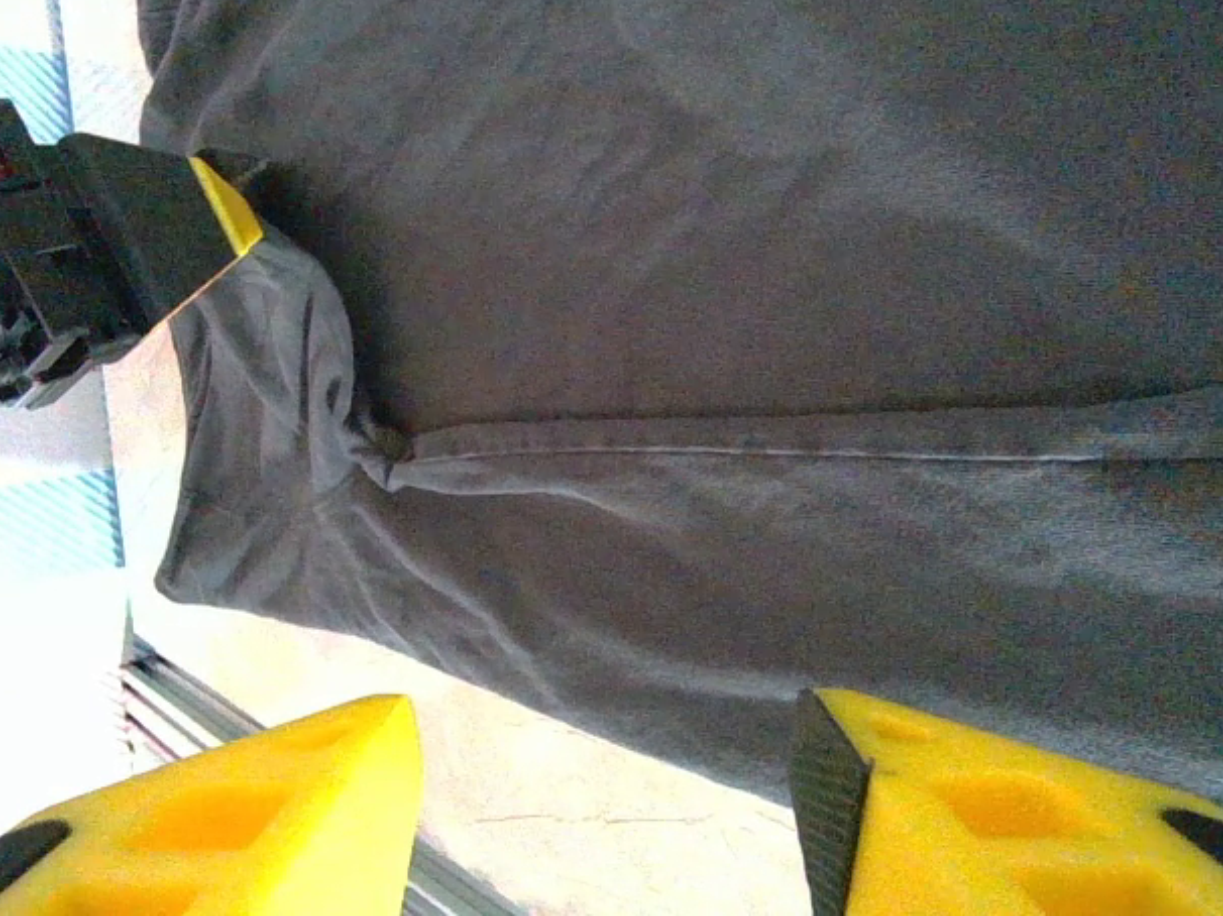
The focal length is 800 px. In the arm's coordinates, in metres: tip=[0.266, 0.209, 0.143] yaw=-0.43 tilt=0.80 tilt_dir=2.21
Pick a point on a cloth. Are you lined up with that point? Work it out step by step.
Cloth: at (755, 335)
Spot straight below the gripper: (970, 532)
Error right in the image ~ -0.058 m
Error up in the image ~ 0.048 m
Image right, in the arm's axes = (cos(yaw), sin(yaw)) = (cos(-0.43), sin(-0.43)) = (0.909, -0.417)
Image up, in the arm's axes = (-sin(yaw), cos(yaw)) = (0.417, 0.909)
Move = error right * image right + error up * image up = -0.058 * (0.909, -0.417) + 0.048 * (0.417, 0.909) = (-0.033, 0.068) m
New position = tip + move = (0.266, 0.209) + (-0.033, 0.068) = (0.233, 0.277) m
Distance to move = sqrt((-0.033)**2 + 0.068**2) = 0.076 m
Lined up (within 0.02 m)? 0.076 >= 0.02, so no
